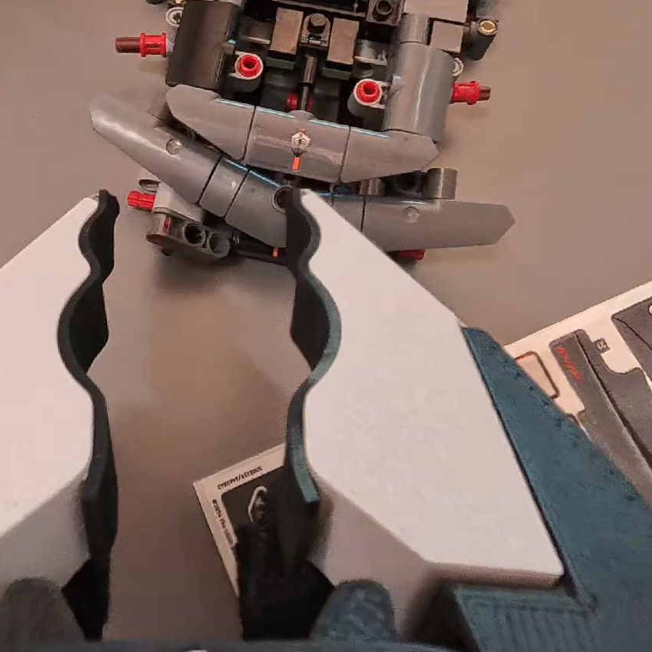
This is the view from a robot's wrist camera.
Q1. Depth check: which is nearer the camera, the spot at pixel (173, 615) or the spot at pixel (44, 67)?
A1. spot at pixel (173, 615)

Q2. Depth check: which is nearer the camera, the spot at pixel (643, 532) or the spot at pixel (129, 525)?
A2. spot at pixel (643, 532)

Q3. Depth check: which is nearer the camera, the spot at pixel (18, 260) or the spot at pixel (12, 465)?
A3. spot at pixel (12, 465)

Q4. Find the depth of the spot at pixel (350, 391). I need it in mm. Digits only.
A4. 86

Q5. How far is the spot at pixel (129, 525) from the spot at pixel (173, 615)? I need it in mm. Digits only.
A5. 23

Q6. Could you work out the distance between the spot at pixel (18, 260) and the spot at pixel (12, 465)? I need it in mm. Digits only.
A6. 45

